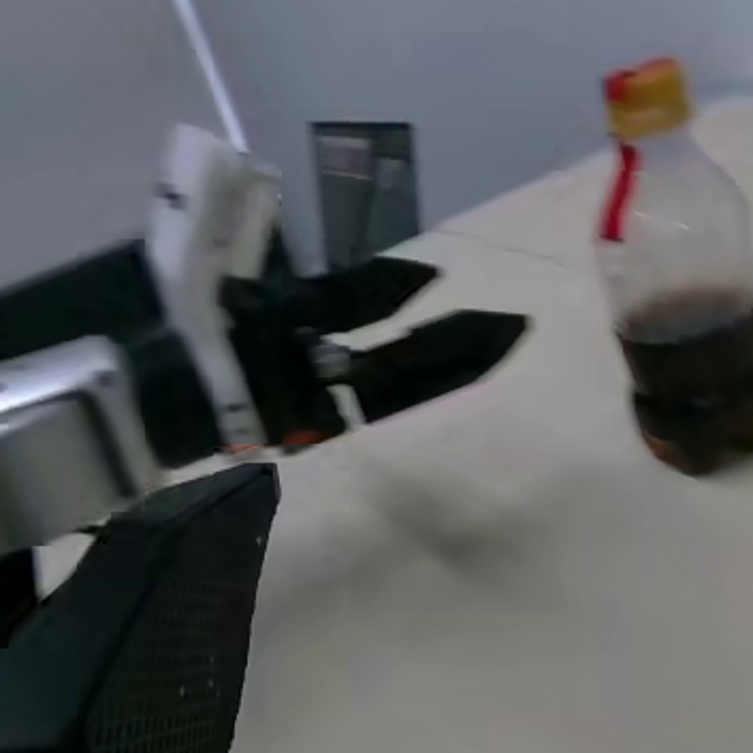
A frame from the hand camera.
(1) If the image is covered over from the top downward, is the red strip hidden before the yellow cap located at (649, 101)?
Solution: no
(2) Would the gripper need to open wider for the yellow cap located at (649, 101) than for the bottle located at (679, 259)?
Solution: no
